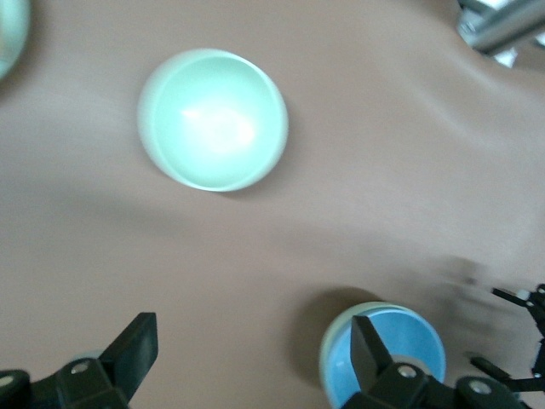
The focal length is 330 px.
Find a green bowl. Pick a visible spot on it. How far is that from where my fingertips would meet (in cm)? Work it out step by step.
Where the fingertips would meet: pixel (254, 333), depth ≈ 16.4 cm
Green bowl: pixel (213, 112), depth ≈ 36.7 cm
Forward = object depth - fingertip depth = 36.7 - 16.4 = 20.3 cm
Right of the fingertips ≈ -5.9 cm
Down from the fingertips ≈ -16.8 cm
Straight-line distance = sqrt(forward^2 + right^2 + down^2) = sqrt(20.3^2 + (-5.9)^2 + (-16.8)^2) = 27.0 cm
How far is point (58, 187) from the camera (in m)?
0.363
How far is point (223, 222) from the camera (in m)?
0.386
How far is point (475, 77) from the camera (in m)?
0.404
